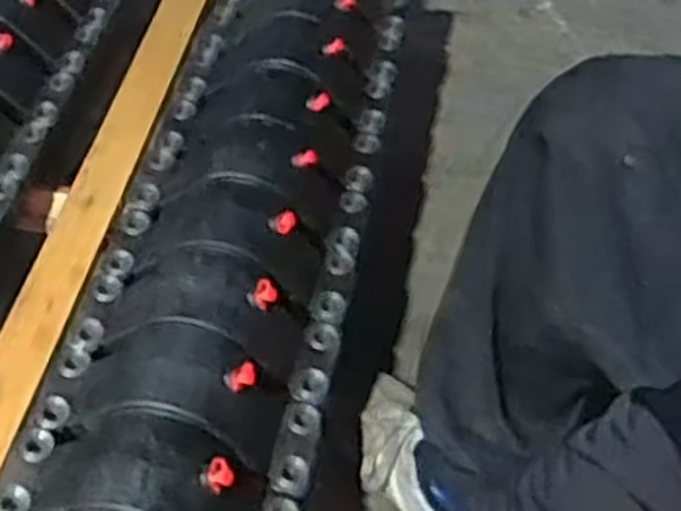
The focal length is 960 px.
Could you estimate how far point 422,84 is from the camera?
4.130 feet

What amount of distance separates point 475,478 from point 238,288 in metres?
0.243

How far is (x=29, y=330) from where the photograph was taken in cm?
88.7

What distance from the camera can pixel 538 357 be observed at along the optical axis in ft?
2.145

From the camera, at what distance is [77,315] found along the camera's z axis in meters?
0.849

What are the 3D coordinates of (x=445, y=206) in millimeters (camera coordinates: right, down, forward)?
(123, -58, 1156)

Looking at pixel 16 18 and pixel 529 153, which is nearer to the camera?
pixel 529 153

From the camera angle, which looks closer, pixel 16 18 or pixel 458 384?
pixel 458 384

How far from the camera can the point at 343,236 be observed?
0.918 meters

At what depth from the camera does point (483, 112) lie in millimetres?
1243

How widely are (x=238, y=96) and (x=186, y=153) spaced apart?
7.7 cm

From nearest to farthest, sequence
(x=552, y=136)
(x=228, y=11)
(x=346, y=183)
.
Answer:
(x=552, y=136), (x=346, y=183), (x=228, y=11)

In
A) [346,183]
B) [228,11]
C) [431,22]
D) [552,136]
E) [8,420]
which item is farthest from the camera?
[431,22]

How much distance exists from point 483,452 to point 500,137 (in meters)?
0.568

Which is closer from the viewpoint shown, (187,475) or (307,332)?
(187,475)

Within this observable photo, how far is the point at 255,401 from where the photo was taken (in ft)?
2.527

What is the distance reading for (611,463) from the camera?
0.447 metres

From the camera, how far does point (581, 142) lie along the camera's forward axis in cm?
56.5

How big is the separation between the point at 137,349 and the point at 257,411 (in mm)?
109

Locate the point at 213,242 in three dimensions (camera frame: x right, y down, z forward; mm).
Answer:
(-111, -11, 828)

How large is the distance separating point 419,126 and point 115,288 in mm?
513

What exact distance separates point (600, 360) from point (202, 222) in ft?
1.255

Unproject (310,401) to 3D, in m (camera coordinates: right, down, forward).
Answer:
(-0.026, 0.122, 0.810)
